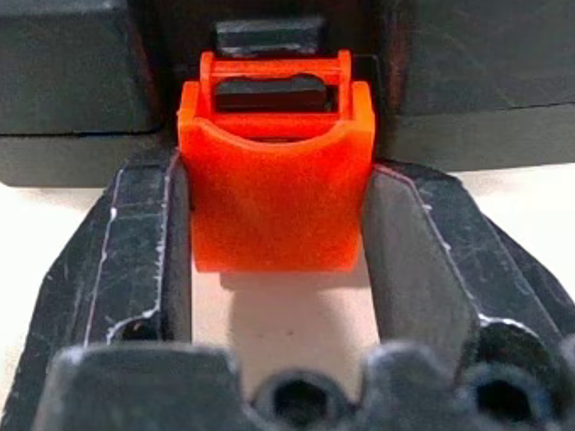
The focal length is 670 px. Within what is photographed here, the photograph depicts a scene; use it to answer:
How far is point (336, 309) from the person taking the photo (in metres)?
0.12

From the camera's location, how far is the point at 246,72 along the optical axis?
0.09 m

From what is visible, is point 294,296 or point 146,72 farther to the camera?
point 294,296

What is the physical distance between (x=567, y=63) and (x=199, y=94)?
0.05 metres

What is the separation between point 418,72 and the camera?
0.09 m

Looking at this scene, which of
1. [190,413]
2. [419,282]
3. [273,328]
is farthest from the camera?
[273,328]

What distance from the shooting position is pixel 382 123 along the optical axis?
103 millimetres

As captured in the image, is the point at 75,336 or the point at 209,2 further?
the point at 209,2

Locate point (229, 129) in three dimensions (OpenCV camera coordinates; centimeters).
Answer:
(-0.8, -1.2, 9.4)

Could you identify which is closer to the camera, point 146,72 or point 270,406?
point 270,406

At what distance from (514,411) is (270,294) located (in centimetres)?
7.0

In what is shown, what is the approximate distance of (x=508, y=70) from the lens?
0.298 feet

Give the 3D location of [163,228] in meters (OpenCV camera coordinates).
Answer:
(-0.014, 0.001, 0.075)

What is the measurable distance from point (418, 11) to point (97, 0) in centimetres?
4.0

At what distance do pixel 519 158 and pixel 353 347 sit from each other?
43 millimetres

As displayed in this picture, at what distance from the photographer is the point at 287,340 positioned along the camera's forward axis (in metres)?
0.12

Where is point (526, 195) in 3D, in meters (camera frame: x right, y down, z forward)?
(0.042, -0.004, 0.122)

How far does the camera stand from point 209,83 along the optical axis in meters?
0.09

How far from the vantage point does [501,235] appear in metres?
0.08

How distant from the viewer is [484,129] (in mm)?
103

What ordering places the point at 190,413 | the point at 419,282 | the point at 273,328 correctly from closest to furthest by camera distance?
1. the point at 190,413
2. the point at 419,282
3. the point at 273,328
